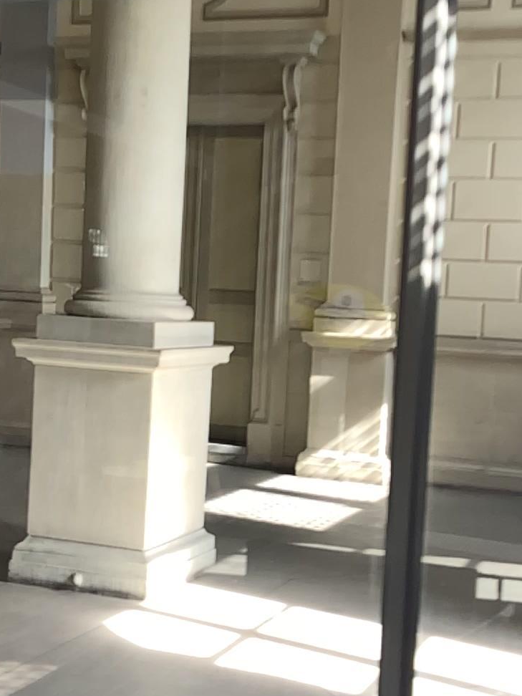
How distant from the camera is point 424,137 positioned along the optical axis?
2.28m

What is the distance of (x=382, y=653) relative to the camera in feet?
7.72

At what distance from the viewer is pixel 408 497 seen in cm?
232

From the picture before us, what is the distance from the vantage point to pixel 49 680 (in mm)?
4653

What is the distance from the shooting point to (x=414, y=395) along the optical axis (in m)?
2.32

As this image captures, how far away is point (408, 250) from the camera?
230 cm
